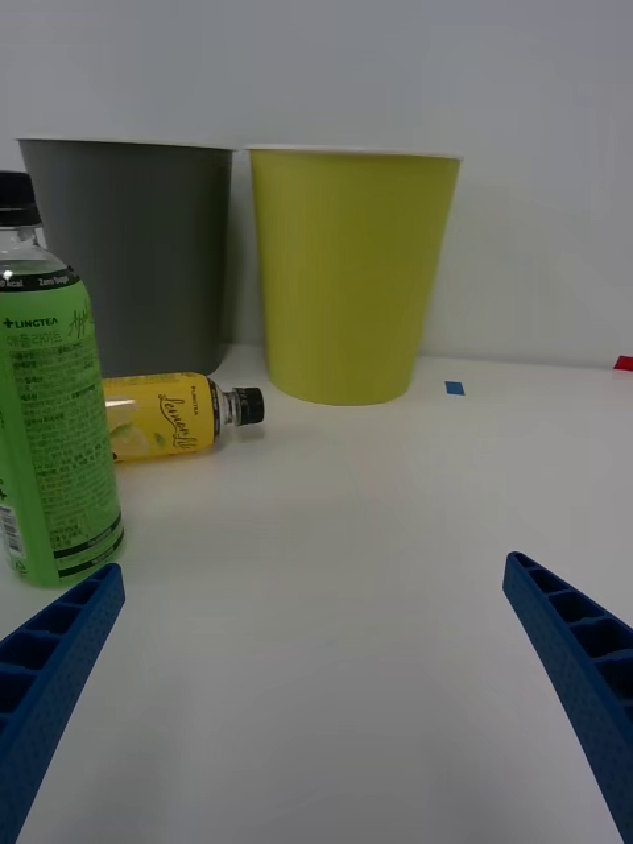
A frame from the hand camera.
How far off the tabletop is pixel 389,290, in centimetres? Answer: Around 11.9 centimetres
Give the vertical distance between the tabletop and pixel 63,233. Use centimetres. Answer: Around 15.3 centimetres
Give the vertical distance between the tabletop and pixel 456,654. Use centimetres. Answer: Around 0.0 centimetres
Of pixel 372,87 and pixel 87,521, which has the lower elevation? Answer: Pixel 87,521
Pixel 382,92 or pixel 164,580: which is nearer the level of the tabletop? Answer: Pixel 164,580
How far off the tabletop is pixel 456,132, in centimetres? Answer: Around 25.9 centimetres
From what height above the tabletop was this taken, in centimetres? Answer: Around 21.8 centimetres
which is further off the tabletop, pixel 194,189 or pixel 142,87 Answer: Pixel 142,87
